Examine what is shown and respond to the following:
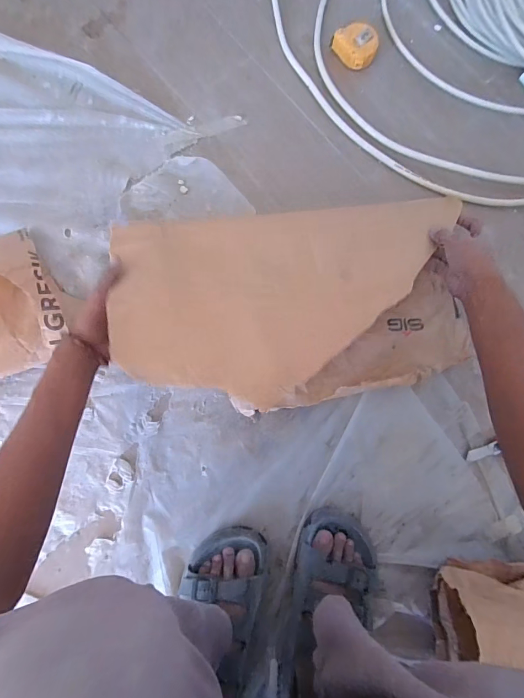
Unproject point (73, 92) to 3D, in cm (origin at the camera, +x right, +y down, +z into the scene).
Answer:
(-31.5, -43.0, 58.2)

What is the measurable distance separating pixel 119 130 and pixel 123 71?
113 millimetres

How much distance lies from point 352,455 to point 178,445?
10.46 inches

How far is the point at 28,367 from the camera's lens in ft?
1.681

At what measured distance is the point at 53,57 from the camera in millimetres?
571

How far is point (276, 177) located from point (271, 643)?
27.98 inches

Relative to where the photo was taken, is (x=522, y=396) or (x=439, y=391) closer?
(x=522, y=396)

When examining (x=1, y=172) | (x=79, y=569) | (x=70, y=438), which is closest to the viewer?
(x=70, y=438)

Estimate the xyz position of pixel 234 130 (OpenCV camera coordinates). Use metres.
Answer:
(-0.047, -0.373, 0.594)

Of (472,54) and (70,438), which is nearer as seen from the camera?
(70,438)

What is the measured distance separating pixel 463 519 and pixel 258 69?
2.655 ft

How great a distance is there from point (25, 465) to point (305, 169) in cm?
58.1

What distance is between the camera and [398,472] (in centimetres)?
52.6

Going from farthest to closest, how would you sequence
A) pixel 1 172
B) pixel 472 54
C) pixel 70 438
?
pixel 472 54 → pixel 1 172 → pixel 70 438

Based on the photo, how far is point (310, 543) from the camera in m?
0.497

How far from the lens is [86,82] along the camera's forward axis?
57.7cm

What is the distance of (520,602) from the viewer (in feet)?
1.354

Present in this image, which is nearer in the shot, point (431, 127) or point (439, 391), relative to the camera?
point (439, 391)

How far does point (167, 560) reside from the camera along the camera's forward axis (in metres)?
0.498

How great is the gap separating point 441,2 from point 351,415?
761 mm

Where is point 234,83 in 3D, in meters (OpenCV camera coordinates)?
(-0.048, -0.459, 0.601)

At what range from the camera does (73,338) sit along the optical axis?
0.411m

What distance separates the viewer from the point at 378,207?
1.806ft
